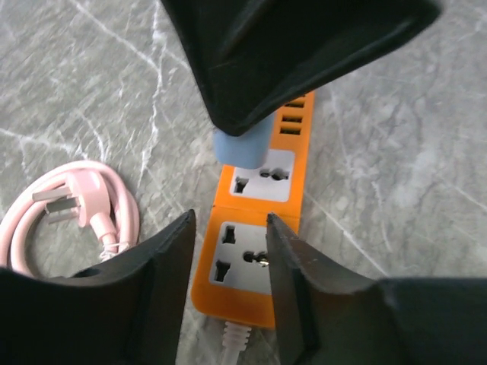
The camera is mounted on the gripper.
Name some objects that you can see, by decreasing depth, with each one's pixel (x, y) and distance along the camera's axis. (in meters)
- pink power cord: [90, 192]; 0.180 m
- orange power strip: [219, 287]; 0.147 m
- light blue cylinder: [248, 150]; 0.131 m

